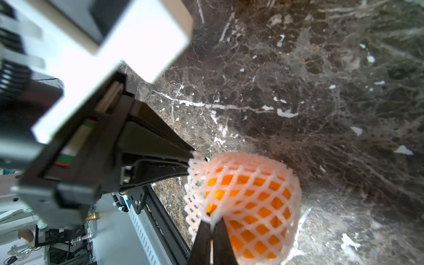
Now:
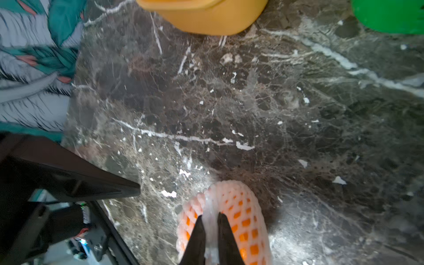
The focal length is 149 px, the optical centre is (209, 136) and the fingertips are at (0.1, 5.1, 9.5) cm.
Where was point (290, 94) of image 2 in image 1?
[349, 54]
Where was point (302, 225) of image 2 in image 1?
[347, 197]
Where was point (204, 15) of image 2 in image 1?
out of view
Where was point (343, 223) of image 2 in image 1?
[402, 198]
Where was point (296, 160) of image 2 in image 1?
[347, 128]
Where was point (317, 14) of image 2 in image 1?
out of view
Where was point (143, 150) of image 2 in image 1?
[181, 119]
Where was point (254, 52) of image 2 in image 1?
[308, 9]
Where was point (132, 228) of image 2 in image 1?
[166, 189]
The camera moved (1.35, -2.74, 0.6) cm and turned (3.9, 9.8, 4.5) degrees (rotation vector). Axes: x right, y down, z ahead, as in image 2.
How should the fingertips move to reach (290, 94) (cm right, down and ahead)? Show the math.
In image 1: (349, 54)
Lens distortion: small
Without the rotation = (349, 54) rotated by (-3.9, -9.8, -4.5) degrees = (299, 68)
Disparity in y = 68 − 94 = -26 px
Pixels from centre = 68 − 136 = -68 px
Depth = (focal length × move down − pixels from centre × move ahead) / disparity = (149 × (-2.74) − (-68) × 0.6) / (-26) = (-408.26 − (-40.8)) / (-26) = -367.46 / (-26) = 14.1 cm
Right of the camera ≈ 7.7 cm
Down from the camera ≈ -3.7 cm
From the fingertips = (right, down, depth) − fingertips = (7.7, -3.7, 14.1) − (0.1, 5.1, 9.5) = (7.6, -8.8, 4.6) cm
Is that point where the fingertips would close? no
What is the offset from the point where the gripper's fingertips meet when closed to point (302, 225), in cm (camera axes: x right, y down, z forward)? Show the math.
In image 1: (347, 197)
Lens distortion: small
Without the rotation = (347, 197) rotated by (-3.9, -9.8, -4.5) degrees = (313, 191)
Disparity in y = 191 − 225 = -34 px
Pixels from centre = 191 − 136 = 55 px
Depth = (focal length × move down − pixels from centre × move ahead) / disparity = (149 × (-2.74) − 55 × 0.6) / (-34) = (-408.26 − 33) / (-34) = -441.26 / (-34) = 13.0 cm
Right of the camera ≈ 8.2 cm
Down from the camera ≈ 7.3 cm
From the fingertips = (right, down, depth) − fingertips = (8.2, 7.3, 13.0) − (0.1, 5.1, 9.5) = (8.1, 2.2, 3.5) cm
Is that point where the fingertips would close? no
